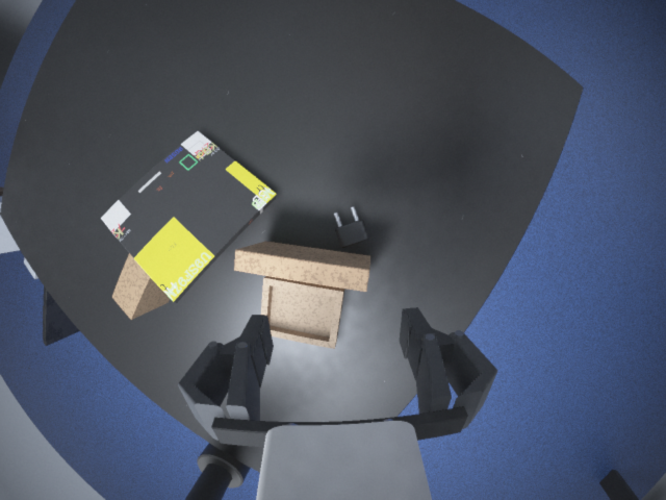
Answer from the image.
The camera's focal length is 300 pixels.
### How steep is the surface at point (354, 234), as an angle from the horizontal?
0 deg

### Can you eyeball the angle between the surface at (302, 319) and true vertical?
90 deg

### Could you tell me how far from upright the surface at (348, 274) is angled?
90 deg

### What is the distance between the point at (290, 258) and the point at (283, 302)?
101 millimetres

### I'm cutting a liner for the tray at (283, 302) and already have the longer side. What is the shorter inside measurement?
54 millimetres

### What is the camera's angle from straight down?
11 deg

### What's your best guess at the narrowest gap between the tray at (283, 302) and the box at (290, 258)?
19 millimetres

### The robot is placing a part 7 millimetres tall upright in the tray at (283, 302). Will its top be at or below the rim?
yes

